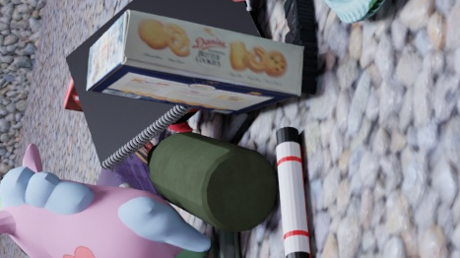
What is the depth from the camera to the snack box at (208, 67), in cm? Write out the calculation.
Opposite edges: (89, 48), (303, 84)
Real span across the view ≈ 17.6 cm
Apparent span = √((303 − 89)² + (84 − 48)²) = 217 px
Focal length ≈ 900 px
Depth = focal length × real span ÷ apparent span = 900 × 17.6 ÷ 217 = 73.0 cm
